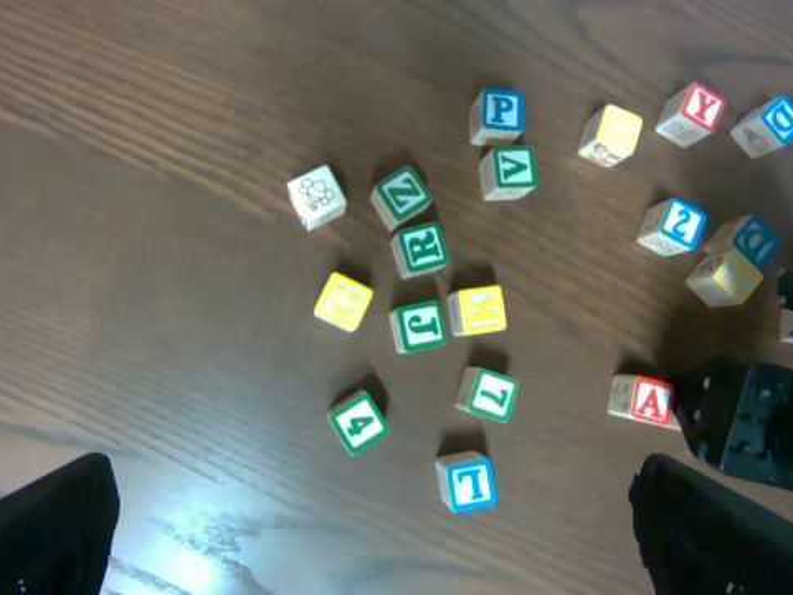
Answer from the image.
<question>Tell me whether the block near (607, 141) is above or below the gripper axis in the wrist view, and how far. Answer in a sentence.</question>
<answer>The gripper's vertical error to the block near (607, 141), expressed in its own frame, is 0.4 cm up.</answer>
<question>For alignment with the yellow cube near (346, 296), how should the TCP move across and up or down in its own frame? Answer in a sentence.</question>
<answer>To line the gripper up with the yellow cube near (346, 296) in its own frame, it should move 1.6 cm to the left and 8.2 cm down.</answer>
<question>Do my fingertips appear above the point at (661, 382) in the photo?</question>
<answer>No.</answer>
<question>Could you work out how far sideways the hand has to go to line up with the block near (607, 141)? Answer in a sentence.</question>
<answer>The left/right displacement of the block near (607, 141) relative to the tool tip is 17.0 cm to the right.</answer>
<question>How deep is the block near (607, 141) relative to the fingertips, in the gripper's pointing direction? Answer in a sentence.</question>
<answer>The approach depth from the fingertips to the block near (607, 141) is about 32.5 cm.</answer>
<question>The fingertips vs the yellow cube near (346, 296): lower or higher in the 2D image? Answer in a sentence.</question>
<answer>In the 2D image, the fingertips appear lower than the yellow cube near (346, 296).</answer>
